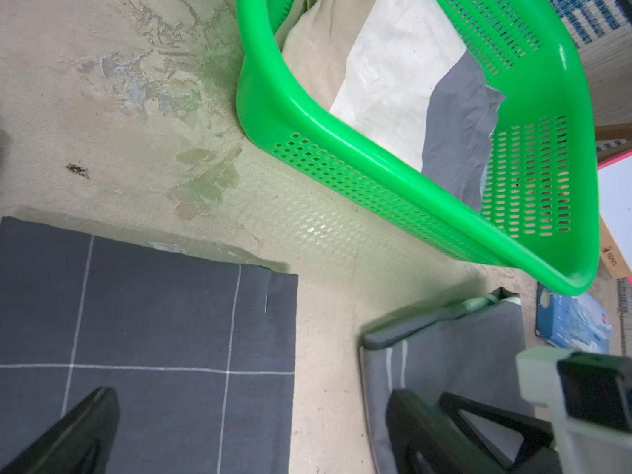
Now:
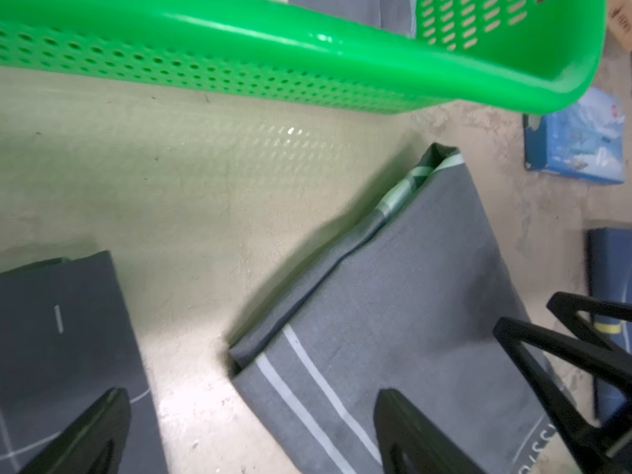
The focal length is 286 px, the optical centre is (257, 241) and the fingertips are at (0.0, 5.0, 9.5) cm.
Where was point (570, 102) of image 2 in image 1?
[575, 293]
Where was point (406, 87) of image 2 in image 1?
[476, 244]
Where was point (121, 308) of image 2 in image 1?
[295, 311]
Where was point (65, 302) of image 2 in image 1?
[271, 295]
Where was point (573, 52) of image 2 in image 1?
[578, 265]
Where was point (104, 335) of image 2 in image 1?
[284, 323]
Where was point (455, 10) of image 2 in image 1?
[505, 213]
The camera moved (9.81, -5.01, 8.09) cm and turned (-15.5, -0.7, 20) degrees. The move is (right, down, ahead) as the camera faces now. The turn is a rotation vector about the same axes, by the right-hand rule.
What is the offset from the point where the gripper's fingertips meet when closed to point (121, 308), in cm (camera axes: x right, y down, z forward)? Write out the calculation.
Match in image 1: (295, 311)
Lens distortion: small
With the camera's turn undone = (295, 311) rotated by (15.5, 0.7, -20) degrees = (306, 217)
Parallax in x = 306 - 121 = 185 px
Pixels from centre = 306 - 257 = 49 px
Depth = (focal length · move right - pixels from centre · move ahead) / parallax = (286 · 9.81 - 49 · 8.09) / 185 = (2805.66 - 396.41) / 185 = 2409.25 / 185 = 13.0 cm
Right of the camera = (x - centre x) · depth / focal length = (121 - 257) · 13.0 / 286 = -6.2 cm
Down from the camera = (y - centre y) · depth / focal length = (308 - 241) · 13.0 / 286 = 3.0 cm
From the fingertips = (right, down, depth) - fingertips = (-6.2, 3.0, 13.0) - (0.0, 5.0, 9.5) = (-6.2, -2.0, 3.5) cm
Would closing now pinch that exact spot? no
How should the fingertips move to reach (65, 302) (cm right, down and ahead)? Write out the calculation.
Match in image 1: (271, 295)
Lens distortion: small
With the camera's turn undone = (271, 295) rotated by (15.5, 0.7, -20) degrees = (278, 210)
Parallax in x = 278 - 65 = 213 px
Pixels from centre = 278 - 257 = 21 px
Depth = (focal length · move right - pixels from centre · move ahead) / parallax = (286 · 9.81 - 21 · 8.09) / 213 = (2805.66 - 169.89) / 213 = 2635.77 / 213 = 12.4 cm
Right of the camera = (x - centre x) · depth / focal length = (65 - 257) · 12.4 / 286 = -8.3 cm
Down from the camera = (y - centre y) · depth / focal length = (302 - 241) · 12.4 / 286 = 2.6 cm
From the fingertips = (right, down, depth) - fingertips = (-8.3, 2.6, 12.4) - (0.0, 5.0, 9.5) = (-8.3, -2.4, 2.9) cm
Would closing now pinch that exact spot? no
